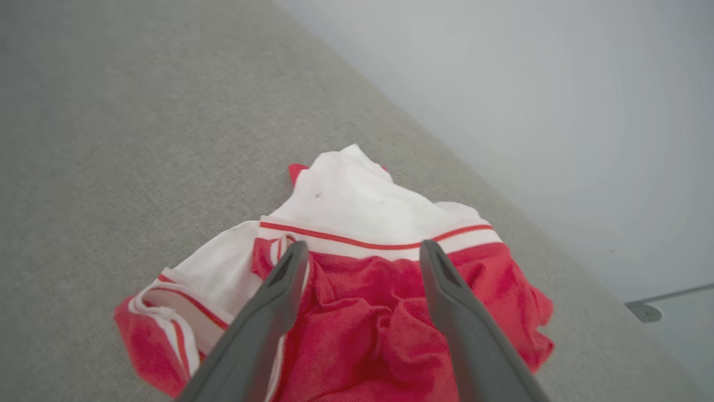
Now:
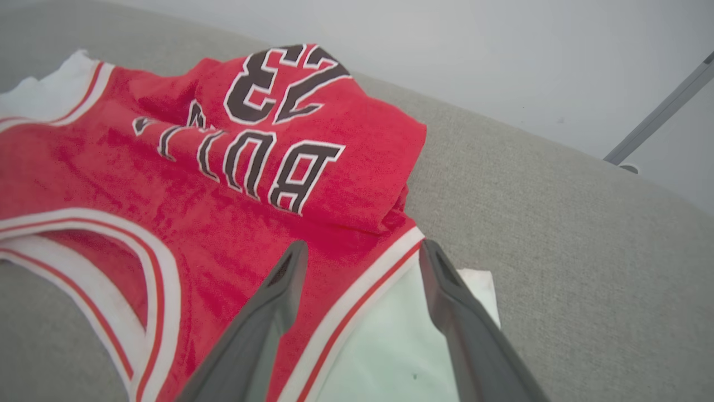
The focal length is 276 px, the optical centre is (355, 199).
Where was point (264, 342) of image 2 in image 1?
on the gripper
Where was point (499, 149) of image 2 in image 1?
[543, 290]
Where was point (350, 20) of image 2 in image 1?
[432, 64]
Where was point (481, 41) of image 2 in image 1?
[560, 142]
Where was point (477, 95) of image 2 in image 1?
[530, 188]
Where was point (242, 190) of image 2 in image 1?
hidden
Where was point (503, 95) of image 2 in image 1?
[557, 199]
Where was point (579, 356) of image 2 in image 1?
out of view
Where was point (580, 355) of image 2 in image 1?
out of view
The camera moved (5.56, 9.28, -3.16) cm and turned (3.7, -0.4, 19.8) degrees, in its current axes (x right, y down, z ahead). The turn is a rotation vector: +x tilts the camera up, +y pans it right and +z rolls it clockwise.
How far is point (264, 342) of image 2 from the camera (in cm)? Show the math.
Same point in image 1: it moves with the camera, so can't triangulate
Estimated depth ≈ 6.9 cm
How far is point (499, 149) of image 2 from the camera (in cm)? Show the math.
Same point in image 1: (543, 290)
Lens distortion: small
Corrected for the turn = (543, 290) rotated by (-3.7, 0.4, -19.8) degrees = (572, 239)
Shift in y = 239 - 149 = 90 px
Pixels from centre = 239 - 199 = 40 px
Depth = (focal length × move down - pixels from centre × move ahead) / shift = (276 × 9.28 - 40 × (-3.16)) / 90 = (2561.28 - (-126.4)) / 90 = 2687.68 / 90 = 29.9 cm
